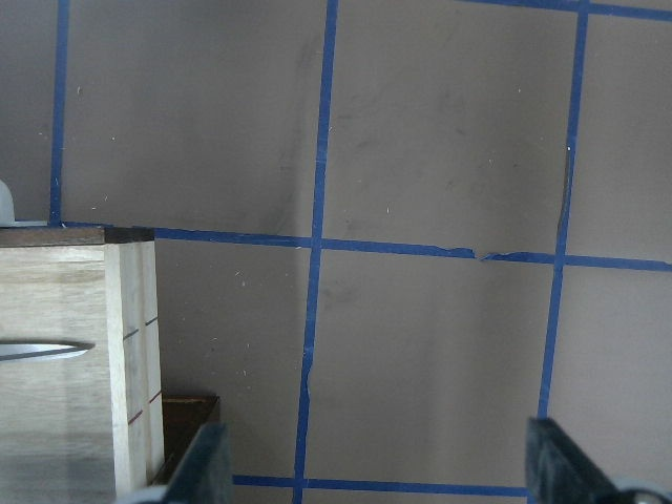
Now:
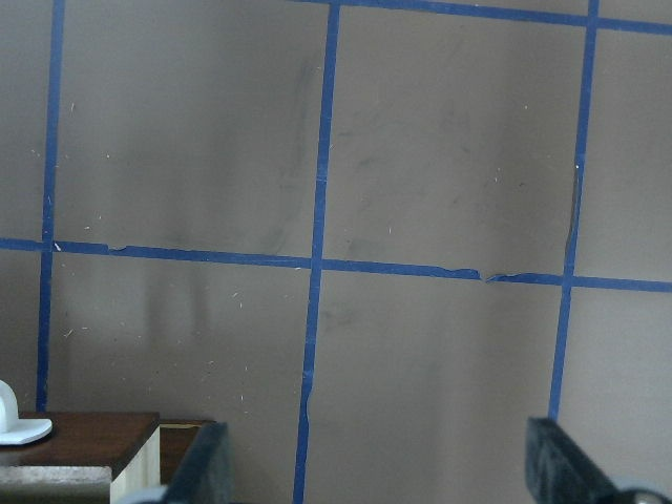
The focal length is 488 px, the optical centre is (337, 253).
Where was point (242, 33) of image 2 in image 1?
[243, 18]
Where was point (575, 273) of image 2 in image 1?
[567, 252]
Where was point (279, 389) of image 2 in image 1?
[281, 364]
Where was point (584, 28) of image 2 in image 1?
[576, 13]
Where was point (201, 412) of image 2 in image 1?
[205, 387]
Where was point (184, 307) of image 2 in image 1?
[188, 285]
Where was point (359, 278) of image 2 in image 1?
[358, 257]
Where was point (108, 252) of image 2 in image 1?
hidden
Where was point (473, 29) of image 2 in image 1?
[468, 15]
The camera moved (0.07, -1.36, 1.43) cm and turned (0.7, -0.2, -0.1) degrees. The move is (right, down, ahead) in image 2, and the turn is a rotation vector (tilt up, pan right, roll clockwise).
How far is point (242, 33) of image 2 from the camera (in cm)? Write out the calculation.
Match in image 1: (243, 18)
Lens distortion: small
With the camera's turn undone = (243, 18) rotated by (-0.7, 0.2, 0.1) degrees = (246, 25)
Shift in y = 25 - 33 = -8 px, too small to triangulate
Estimated depth ≈ 43.3 cm
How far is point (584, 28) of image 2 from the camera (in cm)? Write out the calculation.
Match in image 1: (576, 13)
Lens distortion: small
With the camera's turn undone = (576, 13) rotated by (-0.7, 0.2, 0.1) degrees = (577, 20)
Shift in y = 20 - 28 = -8 px, too small to triangulate
Estimated depth ≈ 44.4 cm
